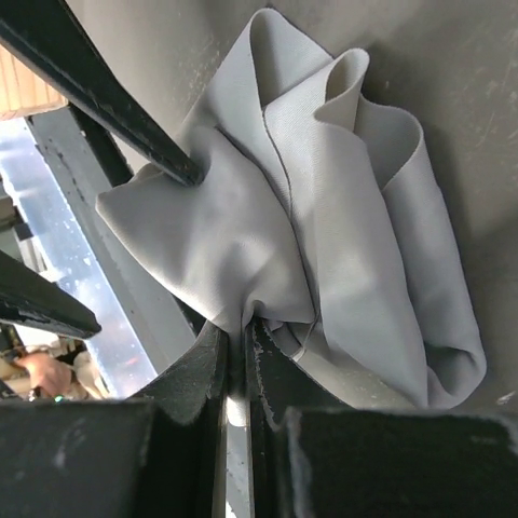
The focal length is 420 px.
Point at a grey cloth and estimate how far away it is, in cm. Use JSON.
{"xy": [277, 112], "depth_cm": 9.9}
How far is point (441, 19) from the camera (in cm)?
6.9
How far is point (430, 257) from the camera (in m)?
0.081
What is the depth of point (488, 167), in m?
0.072
